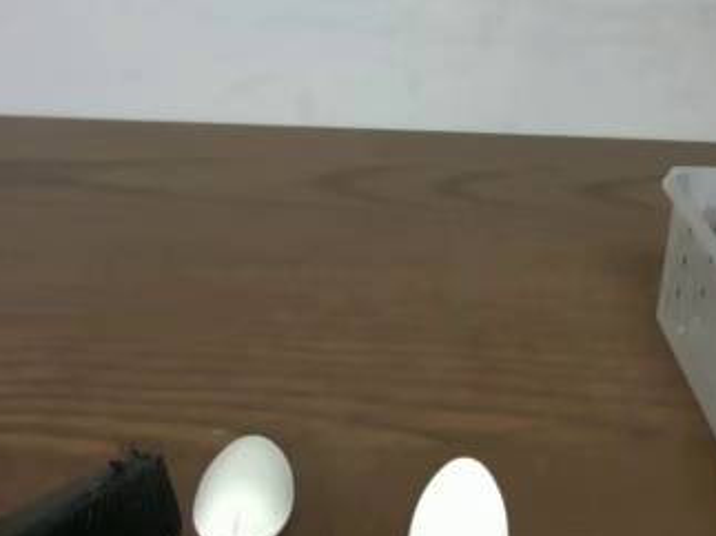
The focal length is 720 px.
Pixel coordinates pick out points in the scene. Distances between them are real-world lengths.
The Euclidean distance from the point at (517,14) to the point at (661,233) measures 0.208 m.
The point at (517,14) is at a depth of 0.546 m.
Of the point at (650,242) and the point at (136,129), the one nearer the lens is the point at (650,242).
